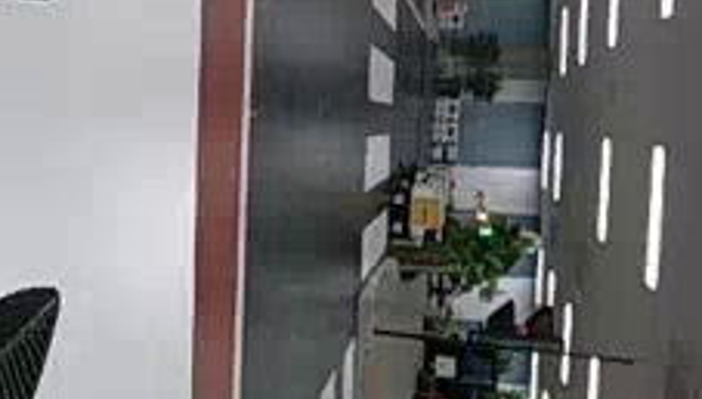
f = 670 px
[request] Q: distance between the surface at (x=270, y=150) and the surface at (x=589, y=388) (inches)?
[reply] 257.6 in
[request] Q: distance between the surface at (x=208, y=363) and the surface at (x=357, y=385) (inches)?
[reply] 153.9 in
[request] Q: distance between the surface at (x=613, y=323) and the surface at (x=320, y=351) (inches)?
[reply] 164.5 in
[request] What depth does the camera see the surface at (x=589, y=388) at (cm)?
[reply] 865.4 cm
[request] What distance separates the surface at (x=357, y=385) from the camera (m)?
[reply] 6.682 m
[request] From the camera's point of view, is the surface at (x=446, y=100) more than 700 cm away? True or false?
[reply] True
